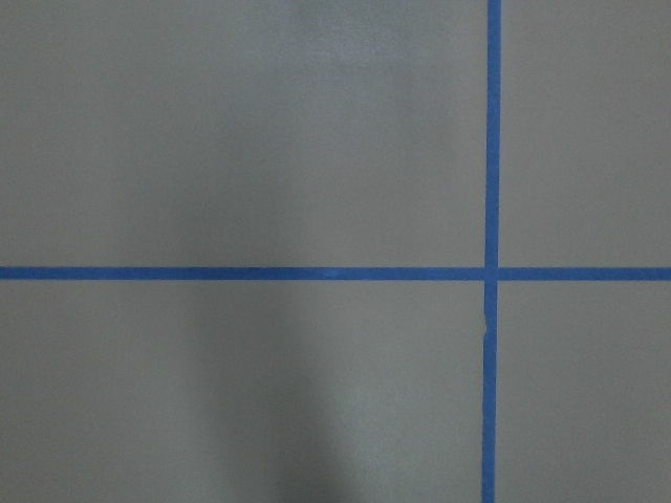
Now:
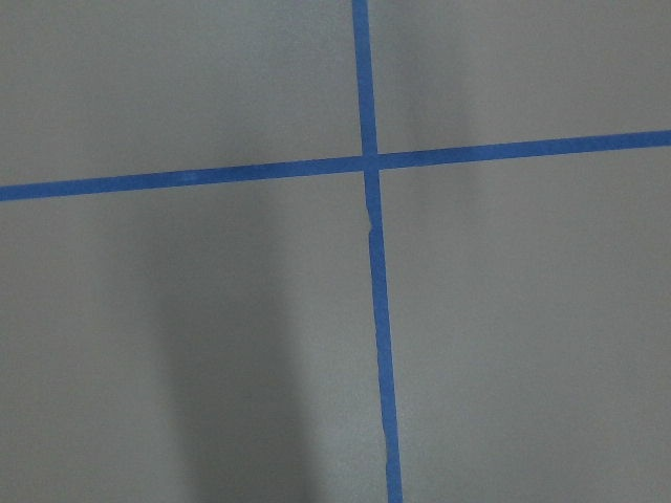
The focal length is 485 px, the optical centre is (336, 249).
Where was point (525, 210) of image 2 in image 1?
[621, 325]
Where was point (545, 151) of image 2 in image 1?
[642, 276]
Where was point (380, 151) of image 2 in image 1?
[500, 265]
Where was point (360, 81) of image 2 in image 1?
[485, 202]
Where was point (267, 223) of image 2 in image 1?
[393, 318]
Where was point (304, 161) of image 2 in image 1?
[431, 267]
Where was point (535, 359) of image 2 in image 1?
[620, 458]
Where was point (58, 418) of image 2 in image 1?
[185, 477]
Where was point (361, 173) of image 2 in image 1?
[481, 282]
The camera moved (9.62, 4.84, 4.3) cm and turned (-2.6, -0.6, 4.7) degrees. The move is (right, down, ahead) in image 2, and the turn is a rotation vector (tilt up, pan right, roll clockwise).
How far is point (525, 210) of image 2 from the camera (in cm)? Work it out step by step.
Match in image 1: (621, 325)
Lens distortion: small
With the camera's turn undone = (621, 325) rotated by (2.6, 0.6, -4.7) degrees = (631, 279)
Parallax in x = 631 - 525 = 106 px
Pixels from centre = 631 - 336 = 295 px
Depth = (focal length * move right - pixels from centre * move ahead) / parallax = (485 * 9.62 - 295 * 4.3) / 106 = (4665.7 - 1268.5) / 106 = 3397.2 / 106 = 32.0 cm
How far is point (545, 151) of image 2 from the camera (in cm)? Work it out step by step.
Match in image 1: (642, 276)
Lens distortion: small
With the camera's turn undone = (642, 276) rotated by (2.6, 0.6, -4.7) degrees = (649, 229)
Parallax in x = 649 - 545 = 104 px
Pixels from centre = 649 - 336 = 313 px
Depth = (focal length * move right - pixels from centre * move ahead) / parallax = (485 * 9.62 - 313 * 4.3) / 104 = (4665.7 - 1345.9) / 104 = 3319.8 / 104 = 31.9 cm
